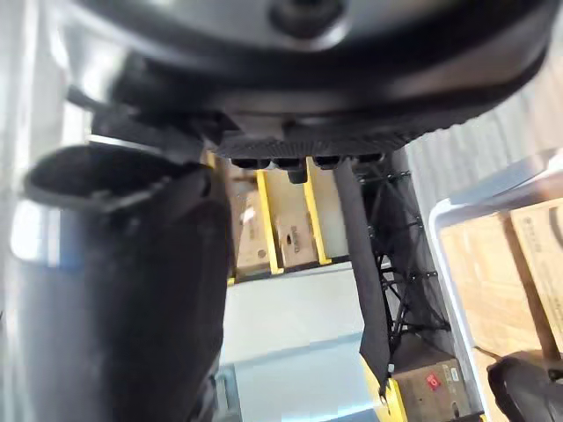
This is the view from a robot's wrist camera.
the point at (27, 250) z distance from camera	4 centimeters.
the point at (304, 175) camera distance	11 centimeters.
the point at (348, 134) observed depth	6 centimeters.
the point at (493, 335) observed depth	44 centimeters.
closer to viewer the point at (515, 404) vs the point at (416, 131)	The point at (416, 131).
